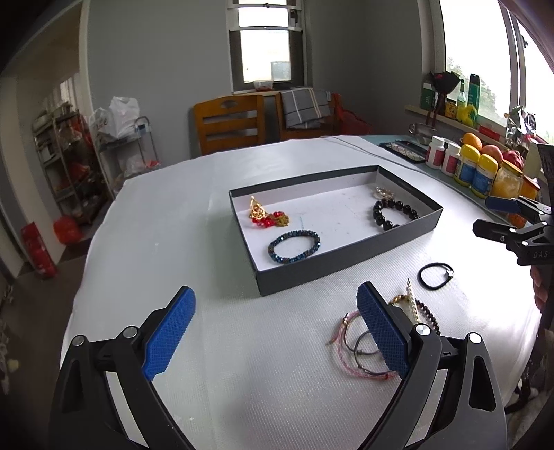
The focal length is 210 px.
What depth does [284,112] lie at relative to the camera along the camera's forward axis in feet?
3.60

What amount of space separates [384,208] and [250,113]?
109.8 cm

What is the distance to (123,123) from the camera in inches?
29.83

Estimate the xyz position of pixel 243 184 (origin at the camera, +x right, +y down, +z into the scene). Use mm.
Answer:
(-65, -88, 413)

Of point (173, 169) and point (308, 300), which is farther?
point (173, 169)

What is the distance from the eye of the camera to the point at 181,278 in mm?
235

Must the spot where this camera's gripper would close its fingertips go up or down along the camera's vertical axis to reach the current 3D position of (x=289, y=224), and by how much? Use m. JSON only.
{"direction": "up", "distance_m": 0.041}

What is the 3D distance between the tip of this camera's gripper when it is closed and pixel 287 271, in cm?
6.9

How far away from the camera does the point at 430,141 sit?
652 millimetres

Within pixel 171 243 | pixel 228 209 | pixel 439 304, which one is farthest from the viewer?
pixel 228 209

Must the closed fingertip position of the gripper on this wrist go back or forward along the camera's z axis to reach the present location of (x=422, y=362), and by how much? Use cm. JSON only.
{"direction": "back", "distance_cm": 8.4}

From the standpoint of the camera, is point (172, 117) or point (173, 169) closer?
point (173, 169)

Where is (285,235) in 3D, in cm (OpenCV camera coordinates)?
(1.1, 0.8, 27.6)

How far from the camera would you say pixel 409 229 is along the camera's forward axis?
0.24 metres

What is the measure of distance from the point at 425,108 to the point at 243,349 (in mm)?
1244

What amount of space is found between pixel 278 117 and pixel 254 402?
1263 millimetres

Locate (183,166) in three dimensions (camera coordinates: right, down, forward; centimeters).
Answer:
(-25.6, -17.1, 52.8)

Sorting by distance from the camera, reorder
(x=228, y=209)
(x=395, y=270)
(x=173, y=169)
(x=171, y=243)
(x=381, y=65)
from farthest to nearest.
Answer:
(x=381, y=65)
(x=173, y=169)
(x=228, y=209)
(x=171, y=243)
(x=395, y=270)

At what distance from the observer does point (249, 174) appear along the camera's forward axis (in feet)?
1.48

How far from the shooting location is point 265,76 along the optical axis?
45.29 inches

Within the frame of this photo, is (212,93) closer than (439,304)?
No

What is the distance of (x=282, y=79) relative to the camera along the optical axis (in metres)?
1.20

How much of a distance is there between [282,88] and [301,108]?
0.714ft

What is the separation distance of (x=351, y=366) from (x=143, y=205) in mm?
444

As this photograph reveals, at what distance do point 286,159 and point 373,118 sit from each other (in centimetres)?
102.5

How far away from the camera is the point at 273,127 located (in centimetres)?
119.1

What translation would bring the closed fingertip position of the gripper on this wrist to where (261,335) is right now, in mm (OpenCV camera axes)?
(-14, 64, 48)
